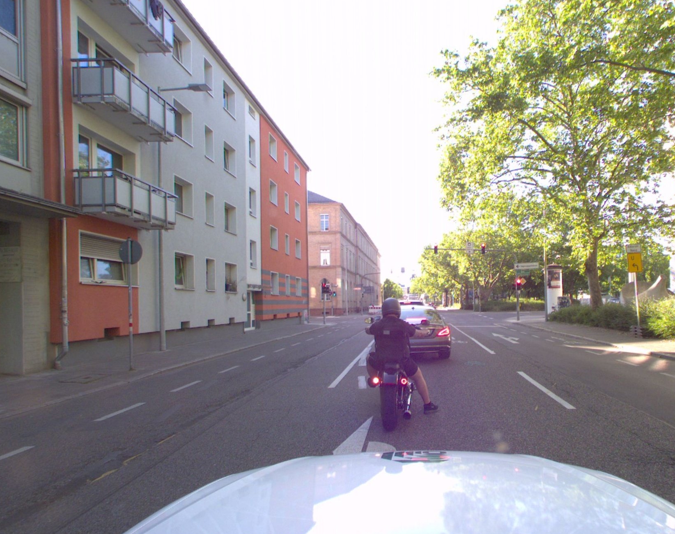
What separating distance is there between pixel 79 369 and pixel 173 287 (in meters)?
5.00

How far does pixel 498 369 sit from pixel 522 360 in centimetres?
156

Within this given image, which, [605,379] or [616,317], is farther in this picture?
[616,317]

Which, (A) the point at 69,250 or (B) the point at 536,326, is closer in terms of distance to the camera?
(A) the point at 69,250

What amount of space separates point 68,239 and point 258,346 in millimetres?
7067

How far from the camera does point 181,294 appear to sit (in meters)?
15.8

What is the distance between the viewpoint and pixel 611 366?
808 cm

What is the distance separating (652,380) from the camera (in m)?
6.51

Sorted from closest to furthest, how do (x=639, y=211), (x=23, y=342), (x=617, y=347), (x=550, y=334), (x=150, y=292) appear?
1. (x=23, y=342)
2. (x=617, y=347)
3. (x=150, y=292)
4. (x=550, y=334)
5. (x=639, y=211)

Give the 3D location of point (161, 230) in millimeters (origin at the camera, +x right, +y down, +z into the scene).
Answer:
(-5584, -1097, 14523)

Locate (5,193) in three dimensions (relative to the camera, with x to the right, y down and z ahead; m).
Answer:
(-6.09, -1.30, 8.93)

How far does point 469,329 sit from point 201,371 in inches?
582

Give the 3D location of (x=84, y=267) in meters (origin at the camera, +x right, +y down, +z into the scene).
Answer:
(-6.69, 0.10, 12.34)

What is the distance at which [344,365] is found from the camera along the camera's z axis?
9786 millimetres

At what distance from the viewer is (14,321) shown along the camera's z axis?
1028 centimetres

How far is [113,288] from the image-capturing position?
1262cm

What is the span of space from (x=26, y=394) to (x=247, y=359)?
16.3 feet

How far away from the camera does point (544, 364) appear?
8.58 metres

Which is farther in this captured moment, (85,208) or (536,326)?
(536,326)

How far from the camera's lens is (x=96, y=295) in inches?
473

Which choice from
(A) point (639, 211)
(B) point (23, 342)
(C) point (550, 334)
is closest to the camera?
(B) point (23, 342)

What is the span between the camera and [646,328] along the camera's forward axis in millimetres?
12633

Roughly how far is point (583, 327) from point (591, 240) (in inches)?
172
